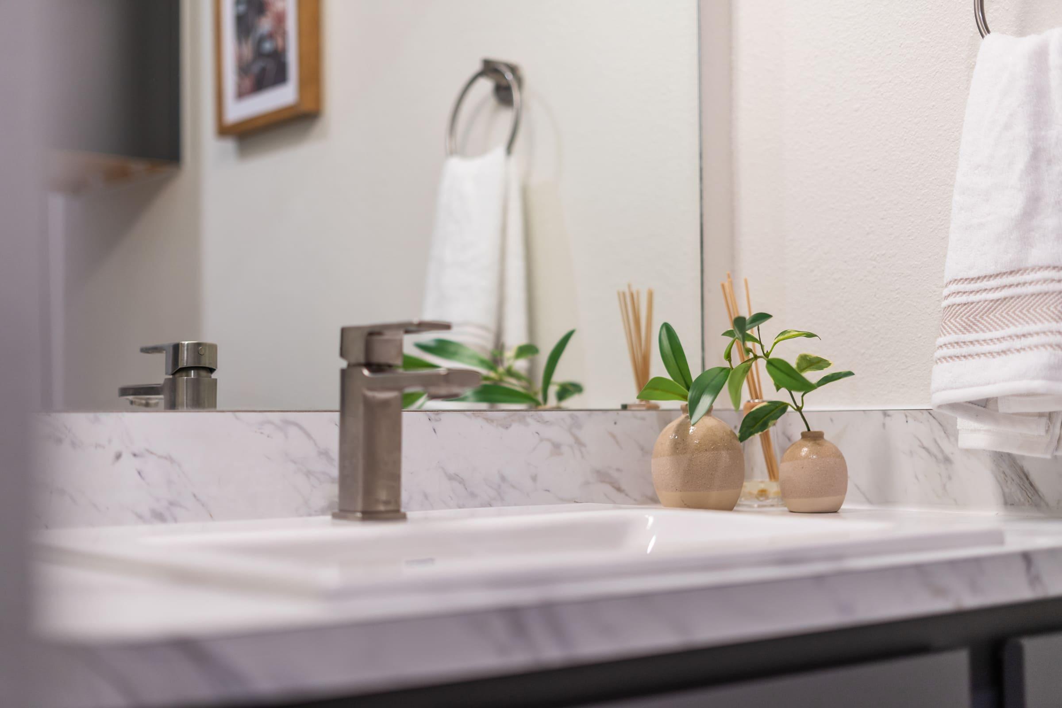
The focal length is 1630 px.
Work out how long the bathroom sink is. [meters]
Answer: 0.62 m
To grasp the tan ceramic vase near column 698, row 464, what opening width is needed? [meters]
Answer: 0.08 m
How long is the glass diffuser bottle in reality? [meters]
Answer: 0.09 m
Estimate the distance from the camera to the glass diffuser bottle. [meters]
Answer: 1.45 m
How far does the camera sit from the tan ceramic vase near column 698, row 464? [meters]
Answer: 1.27 m
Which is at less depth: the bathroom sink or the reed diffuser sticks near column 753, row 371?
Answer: The bathroom sink
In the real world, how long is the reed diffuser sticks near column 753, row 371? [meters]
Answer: 0.18 m
